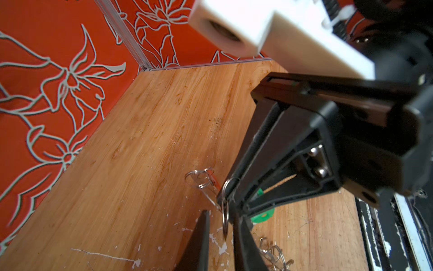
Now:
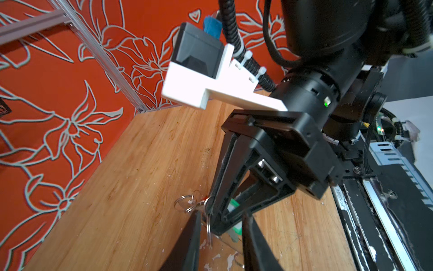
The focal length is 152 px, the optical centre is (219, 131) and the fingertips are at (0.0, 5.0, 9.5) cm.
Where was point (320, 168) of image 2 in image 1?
[413, 173]
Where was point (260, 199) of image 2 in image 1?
[293, 191]
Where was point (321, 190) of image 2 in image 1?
[387, 198]
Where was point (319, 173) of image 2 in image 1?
[407, 180]
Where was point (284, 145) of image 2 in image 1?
[358, 132]
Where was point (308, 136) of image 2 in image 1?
[427, 126]
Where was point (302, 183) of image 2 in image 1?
[364, 185]
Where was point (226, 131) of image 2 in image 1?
[260, 99]
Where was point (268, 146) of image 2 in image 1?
[335, 128]
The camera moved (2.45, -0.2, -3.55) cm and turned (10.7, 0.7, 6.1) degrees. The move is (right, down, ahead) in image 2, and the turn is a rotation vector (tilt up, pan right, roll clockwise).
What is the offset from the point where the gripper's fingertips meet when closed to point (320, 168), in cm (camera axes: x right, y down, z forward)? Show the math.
Match in image 1: (413, 173)
Lens distortion: small
With the camera's turn undone = (413, 173) rotated by (-10.7, -0.7, -6.1) degrees = (424, 182)
Shift in x = 424 − 320 = 104 px
Pixels from centre = 424 − 219 = 205 px
Depth = (focal length × move right − pixels from centre × move ahead) / shift = (152 × 2.45 − 205 × (-3.55)) / 104 = (372.4 − (-727.75)) / 104 = 1100.15 / 104 = 10.6 cm
Right of the camera ≈ 7.1 cm
Down from the camera ≈ 2.4 cm
From the fingertips = (right, down, depth) − fingertips = (7.1, 2.4, 10.6) − (0.0, 5.0, 9.5) = (7.1, -2.6, 1.1) cm
Would the fingertips close on that exact spot? no
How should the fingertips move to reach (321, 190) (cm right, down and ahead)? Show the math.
Match in image 1: (387, 198)
Lens distortion: small
With the camera's turn undone = (387, 198) rotated by (-10.7, -0.7, -6.1) degrees = (407, 213)
Shift in x = 407 − 321 = 86 px
Pixels from centre = 407 − 219 = 188 px
Depth = (focal length × move right − pixels from centre × move ahead) / shift = (152 × 2.45 − 188 × (-3.55)) / 86 = (372.4 − (-667.4)) / 86 = 1039.8 / 86 = 12.1 cm
Right of the camera ≈ 8.1 cm
Down from the camera ≈ 4.5 cm
From the fingertips = (right, down, depth) − fingertips = (8.1, 4.5, 12.1) − (0.0, 5.0, 9.5) = (8.1, -0.5, 2.6) cm
Would the fingertips close on that exact spot? no
